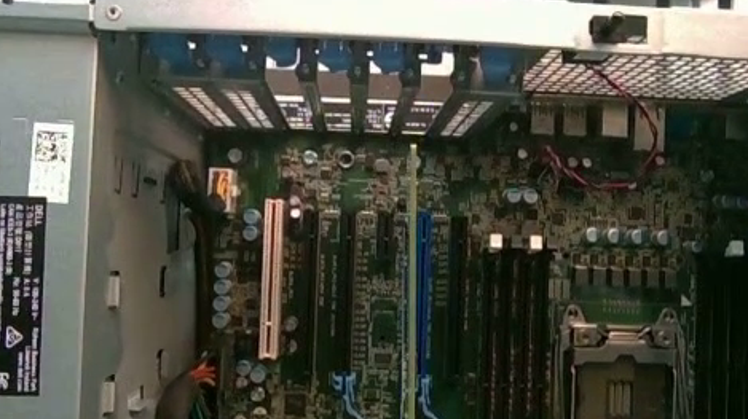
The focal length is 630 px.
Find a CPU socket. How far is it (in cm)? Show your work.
Pixel: (622, 373)
Endpoints: (559, 397), (689, 397)
Size in pixels = 689 - 559 = 130 px
True size ≈ 7.6 cm
Distance = focal length × true size / size in pixels = 630 × 7.6 / 130 = 36.8 cm
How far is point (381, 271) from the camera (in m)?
0.353
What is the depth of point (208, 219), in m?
0.330
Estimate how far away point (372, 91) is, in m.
0.259
